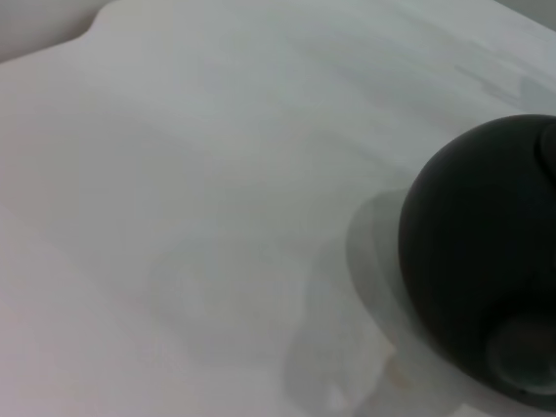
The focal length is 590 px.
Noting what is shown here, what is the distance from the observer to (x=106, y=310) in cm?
23.1

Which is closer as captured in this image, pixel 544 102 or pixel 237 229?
pixel 237 229

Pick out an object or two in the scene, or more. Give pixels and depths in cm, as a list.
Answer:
- teapot (487, 253): 21.1 cm

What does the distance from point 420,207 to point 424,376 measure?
0.071 m

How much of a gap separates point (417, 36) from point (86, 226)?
334 millimetres

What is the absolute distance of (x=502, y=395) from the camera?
243 mm

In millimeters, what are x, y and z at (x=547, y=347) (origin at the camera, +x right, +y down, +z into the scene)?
(81, 42, 184)

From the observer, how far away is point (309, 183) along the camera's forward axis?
1.041ft

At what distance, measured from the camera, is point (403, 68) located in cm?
43.9

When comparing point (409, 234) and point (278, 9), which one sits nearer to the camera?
point (409, 234)

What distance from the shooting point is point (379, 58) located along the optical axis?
1.447 ft

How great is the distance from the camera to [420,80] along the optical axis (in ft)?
1.418

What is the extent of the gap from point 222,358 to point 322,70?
0.239 metres

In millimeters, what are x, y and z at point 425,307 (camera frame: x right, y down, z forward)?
(57, 38, 235)

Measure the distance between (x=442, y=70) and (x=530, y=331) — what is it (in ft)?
0.983

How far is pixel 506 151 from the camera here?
0.225m

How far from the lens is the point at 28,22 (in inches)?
13.95

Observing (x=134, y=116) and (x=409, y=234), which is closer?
(x=409, y=234)
